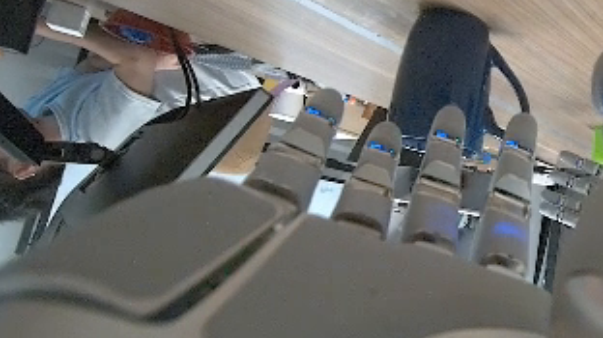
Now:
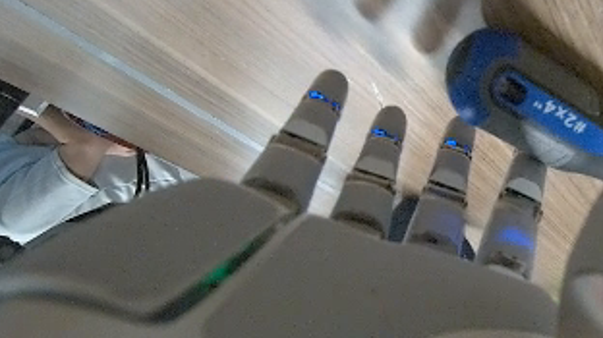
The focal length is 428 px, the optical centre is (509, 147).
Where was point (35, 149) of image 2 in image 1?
[96, 75]
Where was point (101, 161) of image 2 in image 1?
[154, 76]
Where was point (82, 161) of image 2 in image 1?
[137, 78]
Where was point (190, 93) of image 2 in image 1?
out of view
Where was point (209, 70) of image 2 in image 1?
out of view
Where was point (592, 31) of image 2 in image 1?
out of view
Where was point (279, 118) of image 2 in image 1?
out of view
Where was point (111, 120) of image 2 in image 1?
out of view
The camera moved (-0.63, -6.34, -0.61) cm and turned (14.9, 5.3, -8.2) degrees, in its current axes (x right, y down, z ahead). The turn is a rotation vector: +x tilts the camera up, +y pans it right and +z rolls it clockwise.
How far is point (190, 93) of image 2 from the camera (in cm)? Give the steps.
In image 1: out of view, so can't triangulate
Depth ~ 30.4 cm
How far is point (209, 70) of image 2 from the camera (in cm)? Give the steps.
In image 1: out of view, so can't triangulate
Depth ~ 26.1 cm
